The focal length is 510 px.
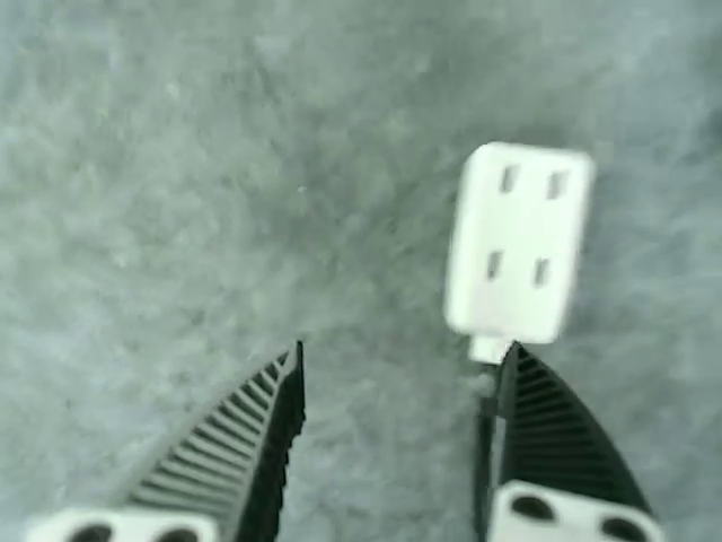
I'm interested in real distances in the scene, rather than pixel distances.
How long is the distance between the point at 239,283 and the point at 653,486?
0.462 ft

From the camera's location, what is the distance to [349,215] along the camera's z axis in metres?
0.149

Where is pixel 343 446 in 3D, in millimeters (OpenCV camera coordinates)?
(-5, 54, 156)

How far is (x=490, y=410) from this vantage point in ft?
0.507

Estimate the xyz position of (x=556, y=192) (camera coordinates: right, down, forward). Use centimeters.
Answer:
(4.9, -2.0, 12.8)

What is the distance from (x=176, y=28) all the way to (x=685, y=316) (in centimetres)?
16.9

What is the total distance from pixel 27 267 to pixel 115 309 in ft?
0.093

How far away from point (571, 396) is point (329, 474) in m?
0.081

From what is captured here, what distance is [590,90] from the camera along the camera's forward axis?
144 millimetres

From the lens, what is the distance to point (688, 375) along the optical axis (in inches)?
6.03

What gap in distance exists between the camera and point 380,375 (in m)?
0.154

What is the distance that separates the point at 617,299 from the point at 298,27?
0.121 meters

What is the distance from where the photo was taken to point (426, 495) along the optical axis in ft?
0.517

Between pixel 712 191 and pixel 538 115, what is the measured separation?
55 mm

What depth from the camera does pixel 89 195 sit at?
0.488 feet

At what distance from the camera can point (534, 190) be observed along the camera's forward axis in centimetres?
12.8

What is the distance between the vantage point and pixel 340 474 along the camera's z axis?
0.514 feet

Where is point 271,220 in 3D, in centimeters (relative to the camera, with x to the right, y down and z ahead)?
(-2.6, -1.5, 14.9)
